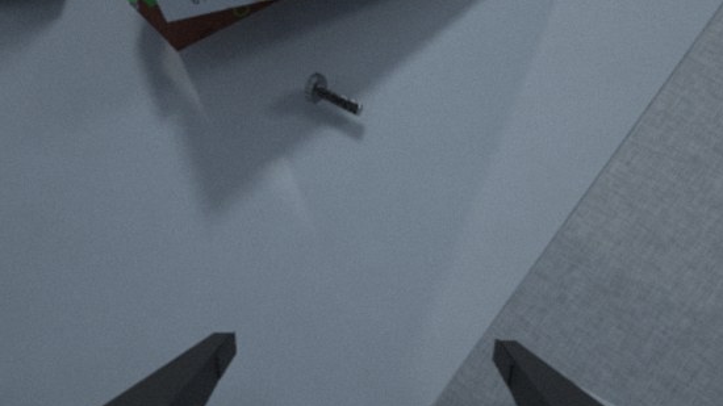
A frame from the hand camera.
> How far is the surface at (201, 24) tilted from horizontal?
90°
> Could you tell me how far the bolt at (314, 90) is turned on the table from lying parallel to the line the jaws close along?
30°
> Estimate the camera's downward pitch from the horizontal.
73°
